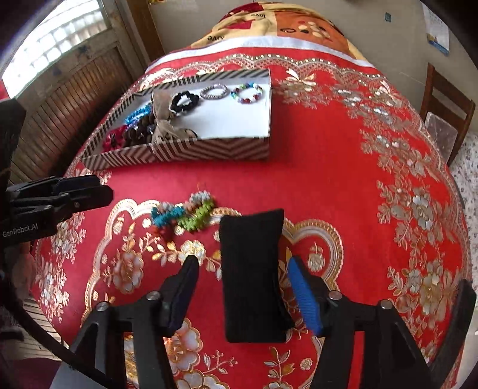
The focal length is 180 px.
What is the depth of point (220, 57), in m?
0.352
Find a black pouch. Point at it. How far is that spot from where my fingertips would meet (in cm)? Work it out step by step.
Where the fingertips would meet: at (242, 263), depth ≈ 12.9 cm
Black pouch: at (252, 269), depth ≈ 12.9 cm
Ahead = object depth − fingertip depth = 12.9 − 12.9 = 0.0 cm
Right of the fingertips ≈ 0.8 cm
Down from the fingertips ≈ 0.5 cm
Total distance = √(ahead² + right² + down²) = √(0.0² + 0.8² + 0.5²) = 0.9 cm
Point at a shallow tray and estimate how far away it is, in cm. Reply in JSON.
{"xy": [209, 149], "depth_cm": 19.8}
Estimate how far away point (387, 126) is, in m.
0.225
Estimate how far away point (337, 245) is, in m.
0.155
